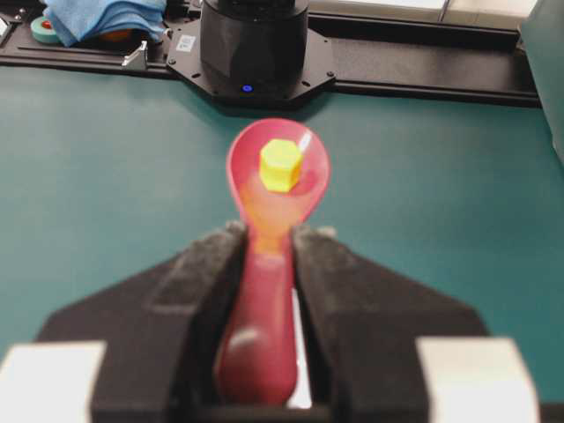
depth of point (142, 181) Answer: About 562 mm.
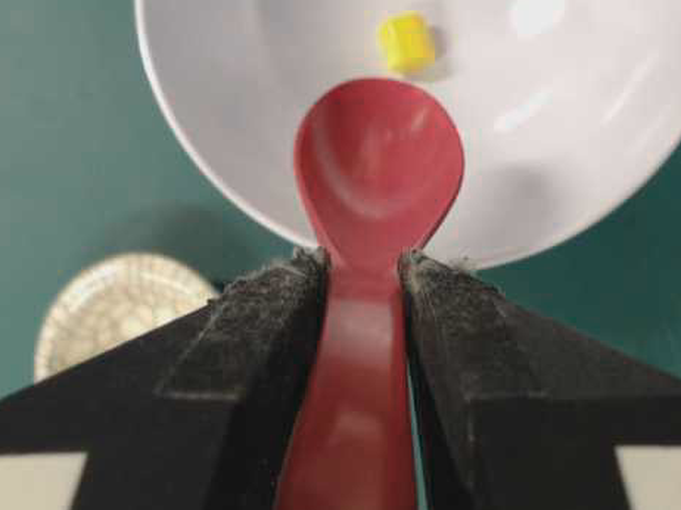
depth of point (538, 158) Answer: About 271 mm.
